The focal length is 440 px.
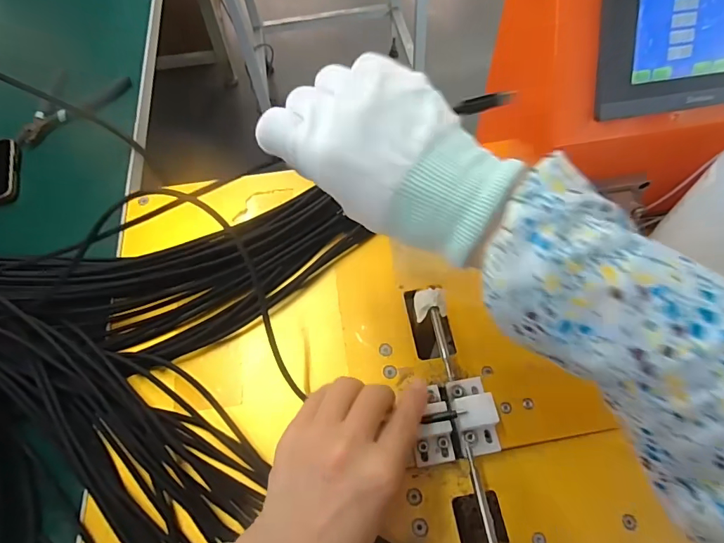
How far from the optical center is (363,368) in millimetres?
330

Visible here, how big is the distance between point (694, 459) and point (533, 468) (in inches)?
4.60

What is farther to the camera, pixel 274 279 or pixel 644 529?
pixel 274 279

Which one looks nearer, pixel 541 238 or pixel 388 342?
pixel 541 238

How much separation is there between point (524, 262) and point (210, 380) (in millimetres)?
246

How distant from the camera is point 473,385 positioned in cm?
30.8

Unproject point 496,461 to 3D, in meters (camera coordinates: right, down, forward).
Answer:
(0.092, 0.130, 0.295)

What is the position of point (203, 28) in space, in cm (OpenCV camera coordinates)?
(-51.2, -78.7, 144.6)

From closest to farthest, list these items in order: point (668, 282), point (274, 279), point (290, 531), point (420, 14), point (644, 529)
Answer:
1. point (668, 282)
2. point (290, 531)
3. point (644, 529)
4. point (274, 279)
5. point (420, 14)

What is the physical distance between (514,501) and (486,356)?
3.86 inches

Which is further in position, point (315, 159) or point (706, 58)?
point (706, 58)

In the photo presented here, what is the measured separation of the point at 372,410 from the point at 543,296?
0.12 metres

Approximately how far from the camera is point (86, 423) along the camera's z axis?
0.30 m

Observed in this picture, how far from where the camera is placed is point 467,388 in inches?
12.08

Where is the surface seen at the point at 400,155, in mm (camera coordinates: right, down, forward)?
(17, -52, 197)

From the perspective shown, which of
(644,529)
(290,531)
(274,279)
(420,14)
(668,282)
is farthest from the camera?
(420,14)

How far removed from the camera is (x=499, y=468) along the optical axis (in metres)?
0.29

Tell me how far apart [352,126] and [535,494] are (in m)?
0.26

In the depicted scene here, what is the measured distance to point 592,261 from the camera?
185 mm

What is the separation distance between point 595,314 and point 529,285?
3.2 centimetres

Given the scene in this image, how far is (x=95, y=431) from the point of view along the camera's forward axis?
0.30m

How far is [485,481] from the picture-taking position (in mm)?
289

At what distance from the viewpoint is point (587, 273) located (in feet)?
0.60
